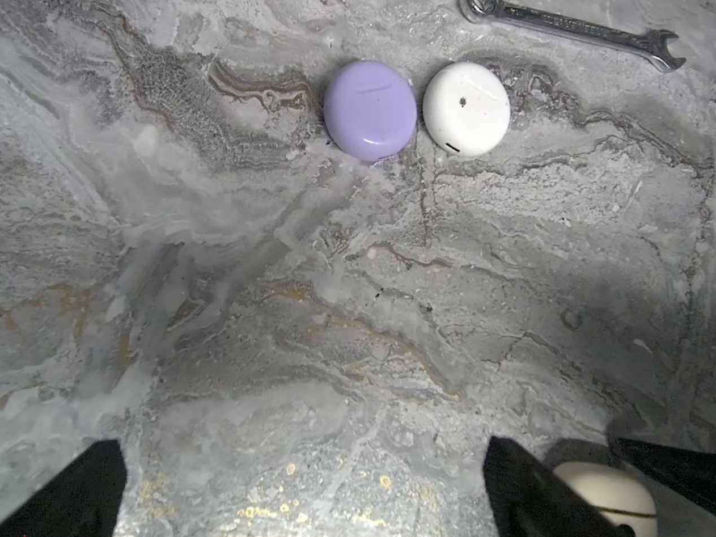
> In a selfie-style mirrored version of this photo, is the shut white round case at x=466, y=108 on the right side?
no
> To bring the shut white round case at x=466, y=108 to the middle of the view, should the image content be dragged left or right?
left
